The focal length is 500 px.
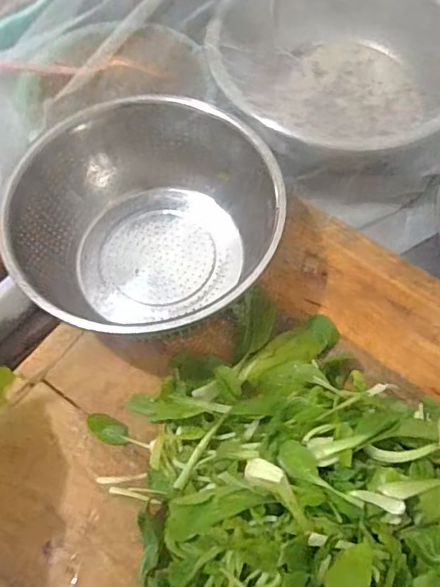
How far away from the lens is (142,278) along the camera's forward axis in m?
0.642

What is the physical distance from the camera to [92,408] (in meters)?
0.568

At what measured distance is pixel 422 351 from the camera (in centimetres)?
57.6

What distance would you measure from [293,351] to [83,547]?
0.988 feet

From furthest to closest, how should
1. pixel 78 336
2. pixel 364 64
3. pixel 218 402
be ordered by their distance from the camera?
pixel 364 64
pixel 78 336
pixel 218 402

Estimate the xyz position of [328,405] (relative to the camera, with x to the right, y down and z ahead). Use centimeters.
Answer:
(10.8, 11.1, 48.6)

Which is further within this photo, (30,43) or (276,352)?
(30,43)

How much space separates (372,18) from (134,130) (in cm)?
45.9

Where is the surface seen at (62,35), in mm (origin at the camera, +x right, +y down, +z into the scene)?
(-234, -387, 791)

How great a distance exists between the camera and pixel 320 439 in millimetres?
462

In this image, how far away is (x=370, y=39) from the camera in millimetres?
829

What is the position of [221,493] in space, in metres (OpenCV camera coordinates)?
(0.002, 0.180, 0.446)

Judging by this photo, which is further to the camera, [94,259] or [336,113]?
[336,113]

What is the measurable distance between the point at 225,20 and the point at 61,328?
510mm

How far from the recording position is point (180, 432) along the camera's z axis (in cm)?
53.6

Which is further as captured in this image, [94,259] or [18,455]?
[94,259]

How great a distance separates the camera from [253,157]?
572 mm

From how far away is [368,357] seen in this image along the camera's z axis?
58.3cm

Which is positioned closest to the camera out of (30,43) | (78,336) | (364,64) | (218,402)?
(218,402)

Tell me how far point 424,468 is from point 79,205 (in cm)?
50.6

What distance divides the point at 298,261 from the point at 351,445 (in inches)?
10.17

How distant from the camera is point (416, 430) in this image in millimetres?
476

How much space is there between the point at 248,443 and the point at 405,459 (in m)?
0.151
